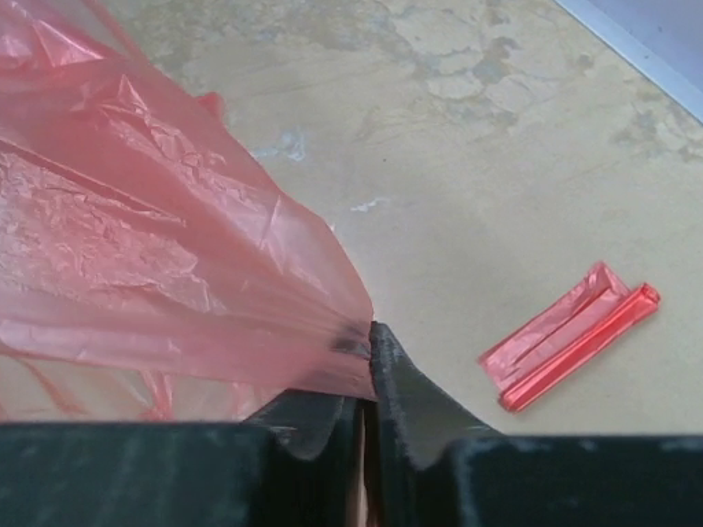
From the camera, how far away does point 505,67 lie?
1.409ft

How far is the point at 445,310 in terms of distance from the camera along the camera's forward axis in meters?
0.37

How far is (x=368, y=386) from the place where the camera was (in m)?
0.10

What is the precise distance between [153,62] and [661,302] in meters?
0.45

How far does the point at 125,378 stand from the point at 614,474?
280mm

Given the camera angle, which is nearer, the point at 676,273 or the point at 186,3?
the point at 676,273

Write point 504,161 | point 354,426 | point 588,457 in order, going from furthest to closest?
point 504,161
point 354,426
point 588,457

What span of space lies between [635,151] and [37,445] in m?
0.44

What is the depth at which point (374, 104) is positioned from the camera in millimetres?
434

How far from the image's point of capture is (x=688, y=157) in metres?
0.39

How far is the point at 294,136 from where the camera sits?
1.427 feet

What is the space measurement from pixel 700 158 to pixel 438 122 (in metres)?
0.19

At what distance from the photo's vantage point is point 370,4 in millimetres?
468

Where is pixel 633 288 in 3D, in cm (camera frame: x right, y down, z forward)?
(19.2, 1.7, 35.9)

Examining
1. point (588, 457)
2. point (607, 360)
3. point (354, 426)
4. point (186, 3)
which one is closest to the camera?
point (588, 457)

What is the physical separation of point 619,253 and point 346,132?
22.2cm

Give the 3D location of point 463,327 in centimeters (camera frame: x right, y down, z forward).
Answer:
(7.7, 4.4, 36.8)

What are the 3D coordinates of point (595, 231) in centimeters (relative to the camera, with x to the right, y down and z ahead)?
(17.3, -2.3, 37.7)

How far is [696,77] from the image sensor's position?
0.40 metres

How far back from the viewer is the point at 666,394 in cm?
33.6

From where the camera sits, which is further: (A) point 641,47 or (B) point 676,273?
(A) point 641,47

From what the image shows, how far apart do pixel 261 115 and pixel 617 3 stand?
0.30 metres

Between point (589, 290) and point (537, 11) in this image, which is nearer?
point (589, 290)
